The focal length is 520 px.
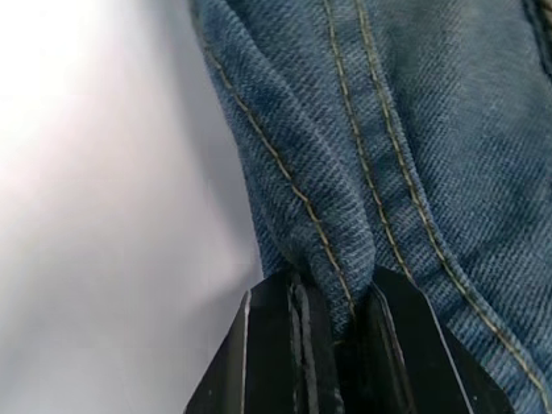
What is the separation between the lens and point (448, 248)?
0.10 m

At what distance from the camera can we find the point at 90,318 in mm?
109

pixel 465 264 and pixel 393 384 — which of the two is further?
pixel 465 264

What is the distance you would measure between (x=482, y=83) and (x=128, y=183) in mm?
81

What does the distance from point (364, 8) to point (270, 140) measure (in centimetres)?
4.4

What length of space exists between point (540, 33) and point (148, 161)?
0.326 feet

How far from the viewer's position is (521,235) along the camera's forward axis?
10.1cm

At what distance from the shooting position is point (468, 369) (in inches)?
2.54

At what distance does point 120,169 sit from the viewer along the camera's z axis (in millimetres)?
116

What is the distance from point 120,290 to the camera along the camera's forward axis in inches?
4.36

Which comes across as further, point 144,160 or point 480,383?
point 144,160

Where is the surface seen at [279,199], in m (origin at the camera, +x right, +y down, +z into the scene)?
(0.001, -0.001, 0.086)

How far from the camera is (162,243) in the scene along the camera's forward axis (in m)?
0.11

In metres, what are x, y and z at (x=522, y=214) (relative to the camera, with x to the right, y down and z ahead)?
(0.051, 0.001, 0.104)

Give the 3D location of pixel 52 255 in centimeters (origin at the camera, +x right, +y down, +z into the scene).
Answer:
(-4.8, 1.0, 11.0)

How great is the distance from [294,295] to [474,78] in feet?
0.22

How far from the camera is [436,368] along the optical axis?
0.06m

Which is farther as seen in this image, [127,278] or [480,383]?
[127,278]

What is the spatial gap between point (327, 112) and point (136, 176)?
4.5 cm

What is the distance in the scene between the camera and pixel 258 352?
66mm

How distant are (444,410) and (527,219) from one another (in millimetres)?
59
